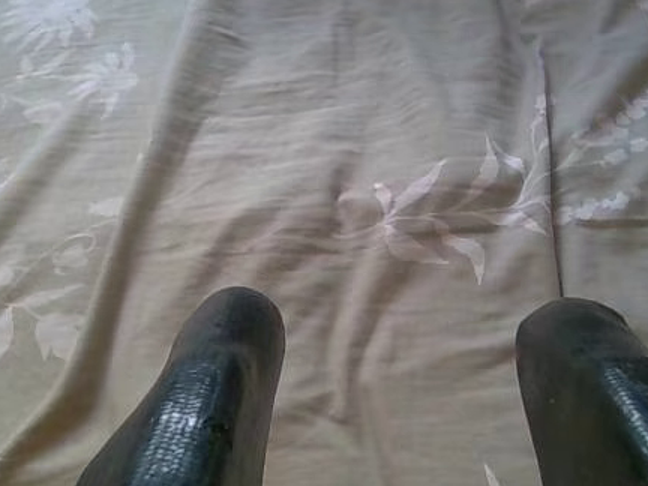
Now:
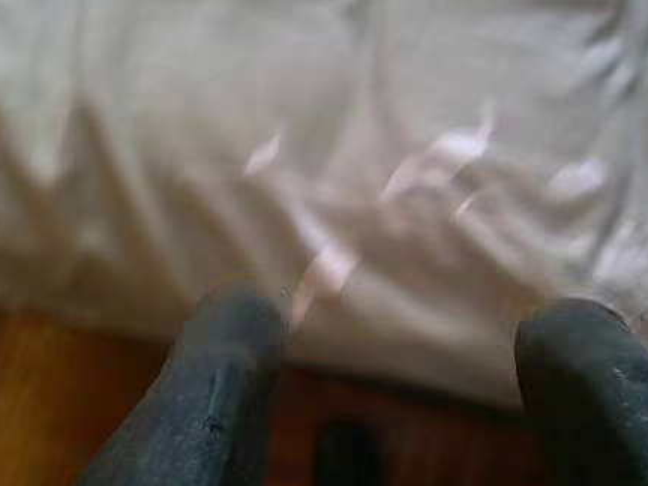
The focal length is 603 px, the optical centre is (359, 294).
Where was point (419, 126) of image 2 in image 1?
out of view
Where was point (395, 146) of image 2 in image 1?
out of view
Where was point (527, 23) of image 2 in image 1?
[497, 384]
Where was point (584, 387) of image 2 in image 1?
on the gripper
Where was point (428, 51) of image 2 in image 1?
[423, 437]
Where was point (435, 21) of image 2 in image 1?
[421, 407]
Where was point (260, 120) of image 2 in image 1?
out of view
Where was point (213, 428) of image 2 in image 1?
on the gripper
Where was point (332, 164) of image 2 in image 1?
out of view
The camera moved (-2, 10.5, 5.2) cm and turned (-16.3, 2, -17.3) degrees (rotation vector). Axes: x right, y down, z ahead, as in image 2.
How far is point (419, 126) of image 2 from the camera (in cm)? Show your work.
Same point in image 1: out of view, so can't triangulate
Depth by eye ≈ 28.0 cm
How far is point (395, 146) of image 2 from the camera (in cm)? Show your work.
Same point in image 1: out of view, so can't triangulate
Depth by eye ≈ 27.9 cm
